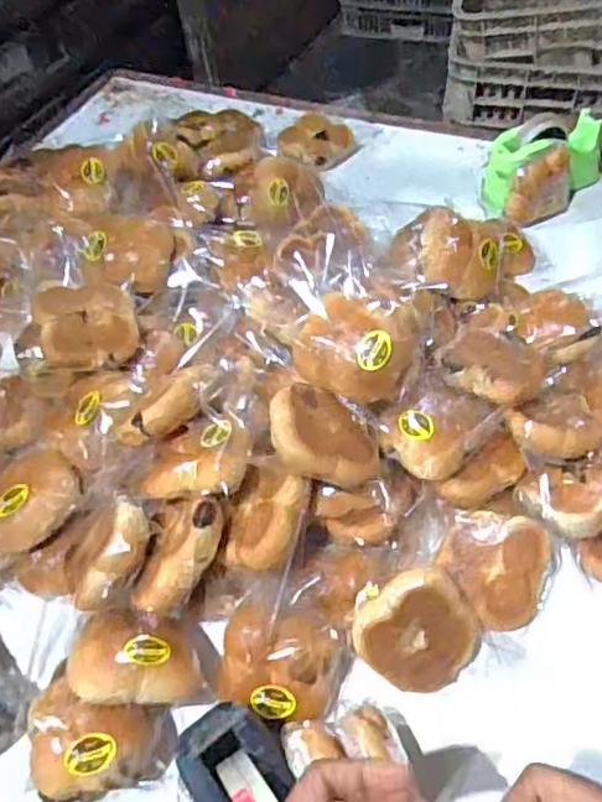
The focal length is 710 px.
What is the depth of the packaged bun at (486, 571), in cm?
71.9
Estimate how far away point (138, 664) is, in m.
0.625
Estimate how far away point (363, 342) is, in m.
0.693
